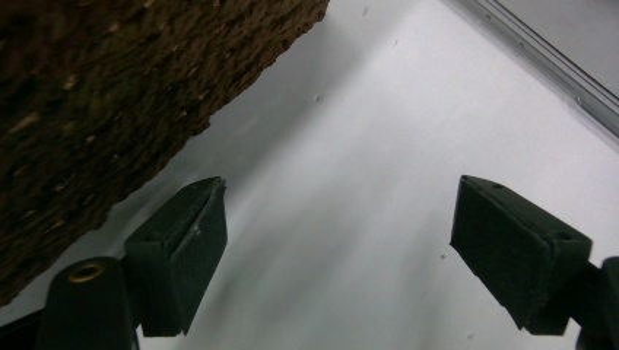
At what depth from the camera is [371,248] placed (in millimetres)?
131

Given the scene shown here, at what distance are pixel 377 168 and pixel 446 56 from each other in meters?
0.069

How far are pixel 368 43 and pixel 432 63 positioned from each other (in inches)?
1.30

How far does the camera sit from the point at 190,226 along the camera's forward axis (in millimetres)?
68

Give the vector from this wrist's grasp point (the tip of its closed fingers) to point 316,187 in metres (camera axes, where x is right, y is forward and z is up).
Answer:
(-0.007, 0.020, 0.002)

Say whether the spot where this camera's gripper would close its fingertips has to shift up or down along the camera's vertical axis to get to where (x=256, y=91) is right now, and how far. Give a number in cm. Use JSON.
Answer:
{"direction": "up", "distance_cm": 4.4}

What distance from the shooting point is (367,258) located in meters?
0.130

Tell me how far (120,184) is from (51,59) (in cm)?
5.7

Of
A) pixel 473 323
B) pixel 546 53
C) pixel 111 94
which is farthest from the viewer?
pixel 546 53

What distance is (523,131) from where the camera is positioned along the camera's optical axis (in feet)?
0.496

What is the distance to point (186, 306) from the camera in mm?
63

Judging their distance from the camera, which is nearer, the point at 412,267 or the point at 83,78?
the point at 83,78

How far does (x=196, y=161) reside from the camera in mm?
130

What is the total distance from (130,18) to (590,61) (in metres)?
0.210

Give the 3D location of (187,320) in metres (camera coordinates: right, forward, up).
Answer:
(-0.025, 0.064, -0.030)

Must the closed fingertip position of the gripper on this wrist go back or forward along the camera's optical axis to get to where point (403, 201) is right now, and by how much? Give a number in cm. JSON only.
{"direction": "forward", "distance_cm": 2.4}

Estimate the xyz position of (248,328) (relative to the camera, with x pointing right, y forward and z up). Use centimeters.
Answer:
(-2.3, 11.9, -5.8)

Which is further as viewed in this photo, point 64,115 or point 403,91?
point 403,91

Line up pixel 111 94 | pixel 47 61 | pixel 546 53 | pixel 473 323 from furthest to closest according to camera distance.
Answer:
pixel 546 53, pixel 473 323, pixel 111 94, pixel 47 61

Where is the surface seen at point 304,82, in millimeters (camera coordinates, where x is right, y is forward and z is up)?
(-3, 143, 42)

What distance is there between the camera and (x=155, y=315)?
5.9 centimetres

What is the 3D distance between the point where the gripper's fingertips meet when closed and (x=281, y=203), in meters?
0.028

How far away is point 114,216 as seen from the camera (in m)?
0.121

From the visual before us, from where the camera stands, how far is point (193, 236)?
0.220ft

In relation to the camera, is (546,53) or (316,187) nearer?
(316,187)

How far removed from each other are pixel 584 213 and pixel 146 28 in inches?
7.41
